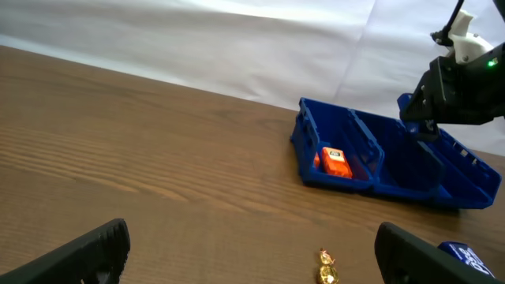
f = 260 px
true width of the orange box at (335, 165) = 1.7 inches
